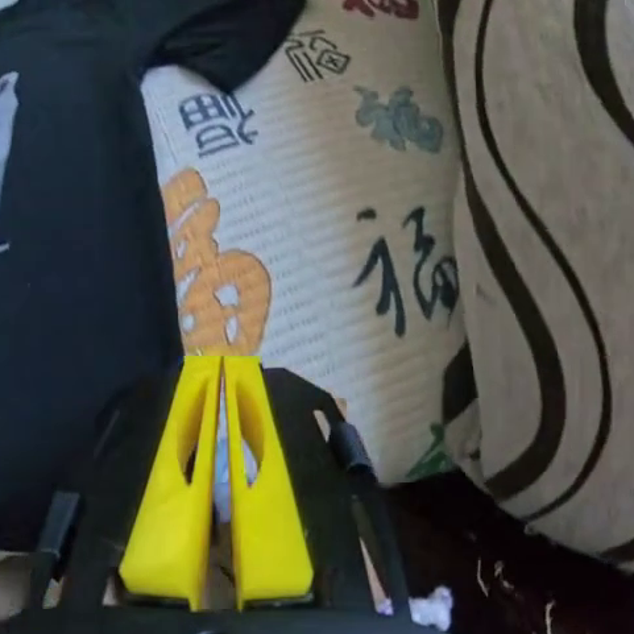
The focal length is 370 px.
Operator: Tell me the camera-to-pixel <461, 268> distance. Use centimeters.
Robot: 24 centimeters.
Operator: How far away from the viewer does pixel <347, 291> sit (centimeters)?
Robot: 28 centimeters.
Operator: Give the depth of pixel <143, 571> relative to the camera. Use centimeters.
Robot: 5 centimeters.
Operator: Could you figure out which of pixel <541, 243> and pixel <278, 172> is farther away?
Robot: Pixel <278, 172>.
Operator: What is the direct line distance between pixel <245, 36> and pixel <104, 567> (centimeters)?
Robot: 38 centimeters.
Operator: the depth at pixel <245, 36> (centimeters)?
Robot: 29 centimeters.
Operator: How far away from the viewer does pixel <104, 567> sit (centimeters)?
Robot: 5 centimeters.
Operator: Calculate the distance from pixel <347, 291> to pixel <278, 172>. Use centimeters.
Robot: 11 centimeters.
